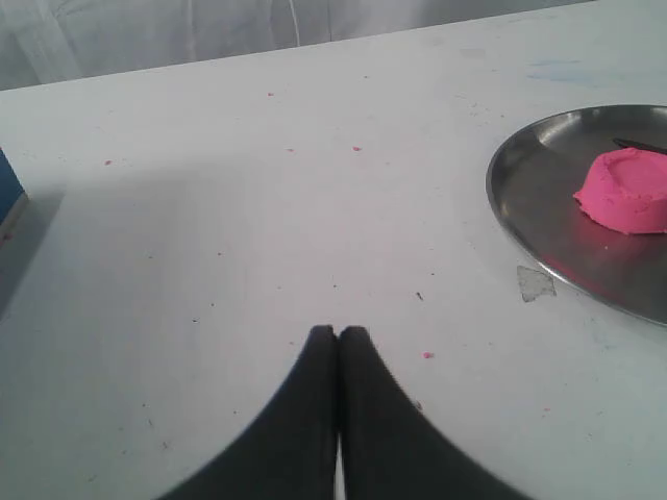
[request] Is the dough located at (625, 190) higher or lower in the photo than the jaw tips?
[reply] higher
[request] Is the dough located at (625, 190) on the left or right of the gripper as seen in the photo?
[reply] right
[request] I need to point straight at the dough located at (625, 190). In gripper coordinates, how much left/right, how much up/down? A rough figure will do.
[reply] 7 in to the right and 1 in down
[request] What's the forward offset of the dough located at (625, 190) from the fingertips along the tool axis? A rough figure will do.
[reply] 9 in
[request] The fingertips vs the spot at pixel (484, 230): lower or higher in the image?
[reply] lower
